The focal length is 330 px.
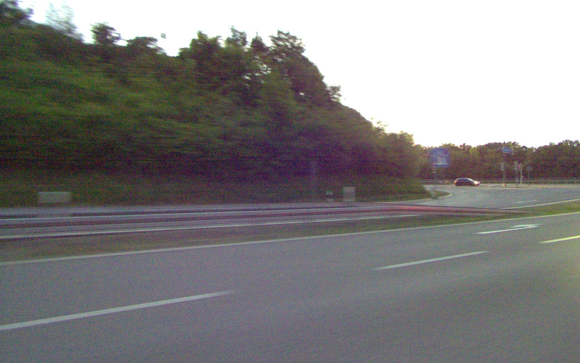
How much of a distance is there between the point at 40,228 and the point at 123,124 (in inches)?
621

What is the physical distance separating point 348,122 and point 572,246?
25772 mm

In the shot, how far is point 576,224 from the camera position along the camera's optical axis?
42.3ft

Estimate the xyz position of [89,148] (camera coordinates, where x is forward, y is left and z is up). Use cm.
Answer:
(1954, 1189, 186)

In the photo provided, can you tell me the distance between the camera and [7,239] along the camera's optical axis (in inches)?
317

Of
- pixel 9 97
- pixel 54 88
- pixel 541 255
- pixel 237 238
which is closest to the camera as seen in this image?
pixel 541 255

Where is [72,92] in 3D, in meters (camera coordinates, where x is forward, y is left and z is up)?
(21.02, 13.90, 5.46)

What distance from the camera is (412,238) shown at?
9728mm

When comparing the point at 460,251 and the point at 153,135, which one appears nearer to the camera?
the point at 460,251

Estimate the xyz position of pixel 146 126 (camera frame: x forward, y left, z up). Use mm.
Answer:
(22320, 9731, 3591)

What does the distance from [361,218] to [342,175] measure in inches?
606

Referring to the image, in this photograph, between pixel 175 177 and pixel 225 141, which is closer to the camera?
pixel 175 177

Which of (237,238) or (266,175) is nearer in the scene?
(237,238)

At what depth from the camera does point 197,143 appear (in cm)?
2266

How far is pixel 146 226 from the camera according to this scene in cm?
821

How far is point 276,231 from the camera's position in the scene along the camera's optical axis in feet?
36.0

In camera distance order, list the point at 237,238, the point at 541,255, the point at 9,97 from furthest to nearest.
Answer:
the point at 9,97
the point at 237,238
the point at 541,255

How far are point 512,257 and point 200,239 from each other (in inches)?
303

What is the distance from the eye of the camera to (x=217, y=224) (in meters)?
9.10

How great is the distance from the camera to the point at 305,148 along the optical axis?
26.3 meters

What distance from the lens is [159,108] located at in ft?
78.8

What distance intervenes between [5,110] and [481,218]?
2487cm

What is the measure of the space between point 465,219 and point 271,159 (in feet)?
50.5
